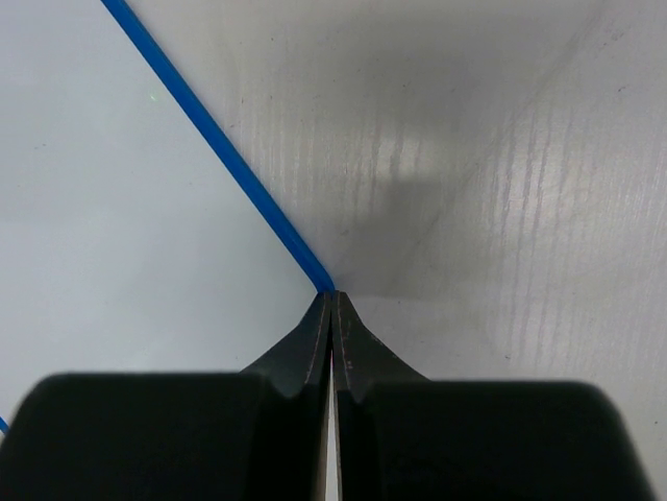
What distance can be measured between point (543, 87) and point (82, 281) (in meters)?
0.201

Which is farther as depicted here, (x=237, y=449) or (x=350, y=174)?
(x=350, y=174)

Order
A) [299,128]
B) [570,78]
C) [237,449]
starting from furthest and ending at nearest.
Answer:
[299,128] → [570,78] → [237,449]

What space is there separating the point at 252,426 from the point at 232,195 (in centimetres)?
13.4

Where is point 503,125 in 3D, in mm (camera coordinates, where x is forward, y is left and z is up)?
(129, -54, 41)

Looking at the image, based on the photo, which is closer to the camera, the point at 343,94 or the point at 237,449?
the point at 237,449

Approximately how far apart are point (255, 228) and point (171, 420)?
12.9cm

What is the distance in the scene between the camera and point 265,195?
15.4 centimetres

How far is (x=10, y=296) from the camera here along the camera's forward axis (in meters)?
0.201

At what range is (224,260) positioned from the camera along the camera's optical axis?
16.5 cm

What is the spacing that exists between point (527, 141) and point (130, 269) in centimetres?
16.4

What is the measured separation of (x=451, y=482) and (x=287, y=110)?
0.450 feet

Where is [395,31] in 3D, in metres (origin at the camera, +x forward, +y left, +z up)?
(0.130, -0.020, 0.072)

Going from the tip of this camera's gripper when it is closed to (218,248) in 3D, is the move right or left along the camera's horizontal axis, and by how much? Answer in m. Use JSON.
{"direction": "left", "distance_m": 0.046}

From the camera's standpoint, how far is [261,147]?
15.1cm

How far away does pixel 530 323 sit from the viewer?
14.0cm

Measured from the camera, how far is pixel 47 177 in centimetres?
17.8

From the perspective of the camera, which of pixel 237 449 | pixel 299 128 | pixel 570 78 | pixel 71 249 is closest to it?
pixel 237 449

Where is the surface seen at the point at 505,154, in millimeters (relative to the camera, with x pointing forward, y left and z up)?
(130, -55, 33)

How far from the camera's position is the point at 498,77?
12.6cm

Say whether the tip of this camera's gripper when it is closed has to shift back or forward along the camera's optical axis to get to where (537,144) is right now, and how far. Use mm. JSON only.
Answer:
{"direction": "back", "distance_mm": 22}

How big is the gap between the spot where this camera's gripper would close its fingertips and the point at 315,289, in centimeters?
1.1

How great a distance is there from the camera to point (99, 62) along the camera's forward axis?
15.9 cm

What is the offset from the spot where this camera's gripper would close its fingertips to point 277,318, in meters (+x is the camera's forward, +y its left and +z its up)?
(0.015, 0.022, -0.008)

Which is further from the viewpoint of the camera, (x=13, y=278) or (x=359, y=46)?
(x=13, y=278)

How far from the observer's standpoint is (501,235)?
136 mm

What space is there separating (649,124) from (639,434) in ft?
0.339
